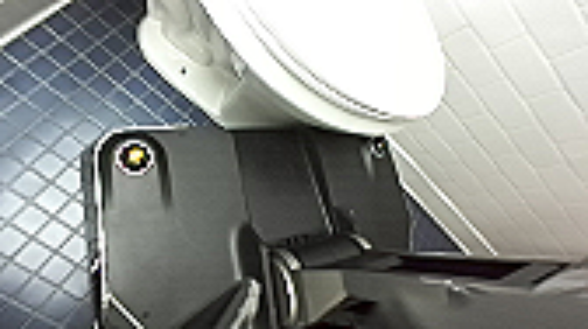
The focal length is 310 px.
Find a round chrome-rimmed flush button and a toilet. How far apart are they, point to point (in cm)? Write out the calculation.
Round chrome-rimmed flush button: pixel (134, 155), depth ≈ 47.5 cm
Toilet: pixel (330, 64), depth ≈ 49.3 cm
Offset across the image ≈ 33.2 cm
Depth offset = 49.3 − 47.5 = 1.8 cm
Straight-line distance = √(offset across the image² + depth offset²) = √(33.2² + 1.8²) = 33.2 cm
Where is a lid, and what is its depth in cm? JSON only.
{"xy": [355, 47], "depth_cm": 52.8}
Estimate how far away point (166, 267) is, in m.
0.465
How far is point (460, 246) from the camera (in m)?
1.301
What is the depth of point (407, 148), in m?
1.088
